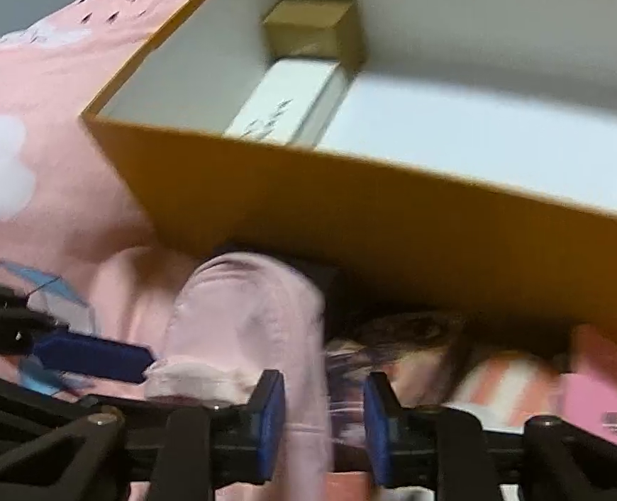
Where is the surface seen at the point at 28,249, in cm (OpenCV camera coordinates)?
(-15.9, -0.1, 27.3)

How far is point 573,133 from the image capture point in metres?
0.314

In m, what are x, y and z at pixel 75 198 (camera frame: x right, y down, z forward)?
(-0.137, -0.031, 0.292)

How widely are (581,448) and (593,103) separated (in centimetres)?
32.1

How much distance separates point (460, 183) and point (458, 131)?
0.187 m

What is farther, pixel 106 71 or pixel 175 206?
pixel 106 71

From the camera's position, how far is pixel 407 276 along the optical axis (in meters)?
0.232

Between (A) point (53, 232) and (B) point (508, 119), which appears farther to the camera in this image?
(B) point (508, 119)

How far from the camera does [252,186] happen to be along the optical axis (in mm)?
230

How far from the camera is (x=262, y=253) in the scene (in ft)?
0.898

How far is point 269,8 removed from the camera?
0.375m

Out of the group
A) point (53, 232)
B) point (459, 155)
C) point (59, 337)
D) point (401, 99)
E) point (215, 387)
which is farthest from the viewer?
point (401, 99)

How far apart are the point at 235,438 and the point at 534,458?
0.053 metres

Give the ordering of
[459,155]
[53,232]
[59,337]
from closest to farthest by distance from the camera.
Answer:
[59,337]
[53,232]
[459,155]

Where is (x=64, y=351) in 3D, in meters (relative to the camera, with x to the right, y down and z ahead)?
(-0.101, 0.041, 0.201)

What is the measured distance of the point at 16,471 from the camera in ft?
0.222

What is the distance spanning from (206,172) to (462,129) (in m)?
0.186

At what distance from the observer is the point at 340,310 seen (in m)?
0.253

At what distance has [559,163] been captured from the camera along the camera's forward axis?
305 mm

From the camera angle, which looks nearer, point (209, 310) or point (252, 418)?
point (252, 418)

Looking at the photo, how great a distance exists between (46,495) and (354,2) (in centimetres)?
37.7

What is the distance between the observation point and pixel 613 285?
0.562ft

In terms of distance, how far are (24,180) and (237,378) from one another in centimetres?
19.3
